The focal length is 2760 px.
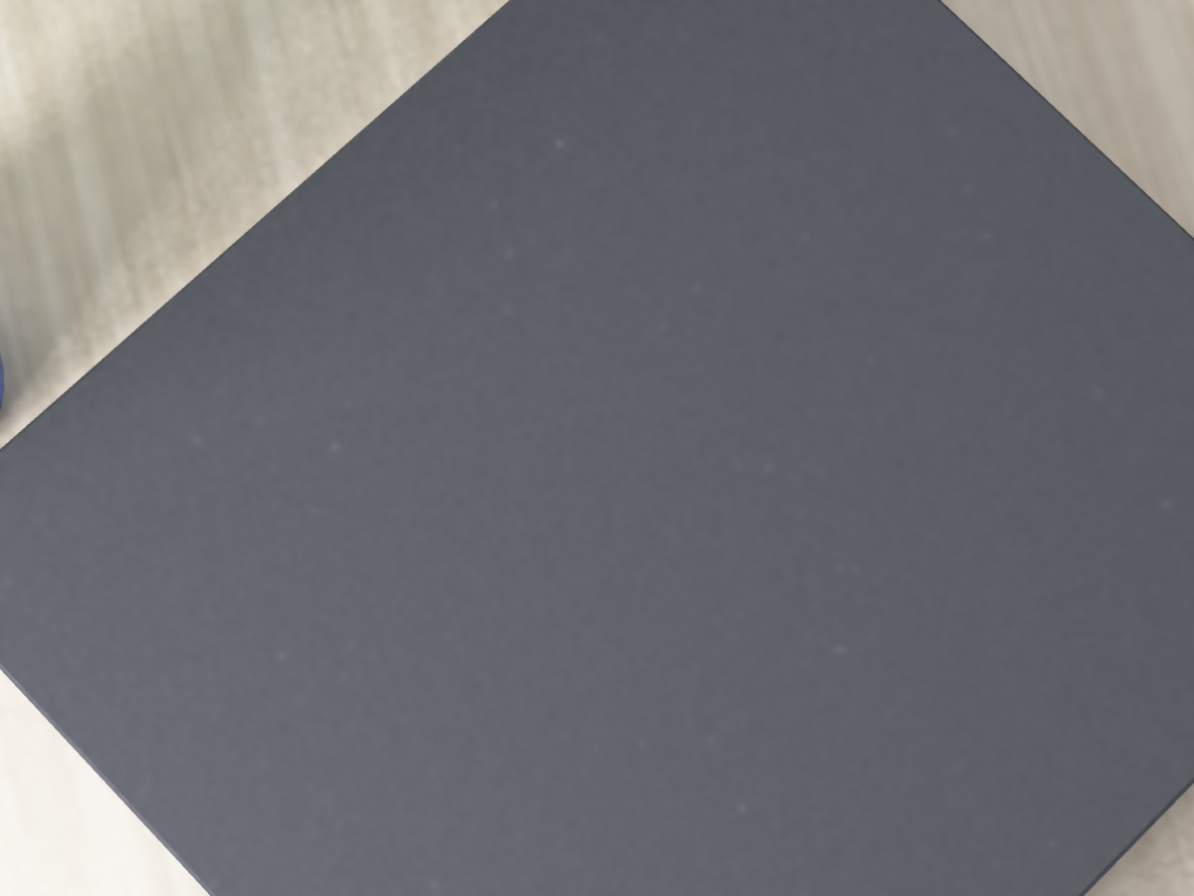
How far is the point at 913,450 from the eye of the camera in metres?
0.50

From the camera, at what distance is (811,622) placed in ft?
1.62

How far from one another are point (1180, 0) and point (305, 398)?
0.704ft

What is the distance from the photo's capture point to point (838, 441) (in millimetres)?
501

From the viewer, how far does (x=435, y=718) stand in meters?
0.49

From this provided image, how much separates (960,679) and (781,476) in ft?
0.16

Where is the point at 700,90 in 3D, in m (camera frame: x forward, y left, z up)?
(0.518, -0.019, 0.067)

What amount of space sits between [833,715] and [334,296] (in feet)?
0.39

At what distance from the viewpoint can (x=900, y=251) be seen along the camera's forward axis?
1.675 feet

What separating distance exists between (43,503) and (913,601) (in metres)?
0.16

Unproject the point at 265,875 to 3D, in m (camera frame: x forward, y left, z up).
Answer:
(0.479, 0.057, -0.074)

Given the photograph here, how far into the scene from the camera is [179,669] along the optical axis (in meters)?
0.49

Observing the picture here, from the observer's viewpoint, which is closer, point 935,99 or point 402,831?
point 402,831

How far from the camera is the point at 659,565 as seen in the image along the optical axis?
0.49 meters

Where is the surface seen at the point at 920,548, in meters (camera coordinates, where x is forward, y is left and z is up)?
(0.497, -0.058, -0.018)

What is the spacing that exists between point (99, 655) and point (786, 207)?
0.15m

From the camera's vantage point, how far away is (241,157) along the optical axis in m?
0.57

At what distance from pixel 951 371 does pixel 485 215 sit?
0.09m

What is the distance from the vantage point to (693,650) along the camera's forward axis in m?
0.49
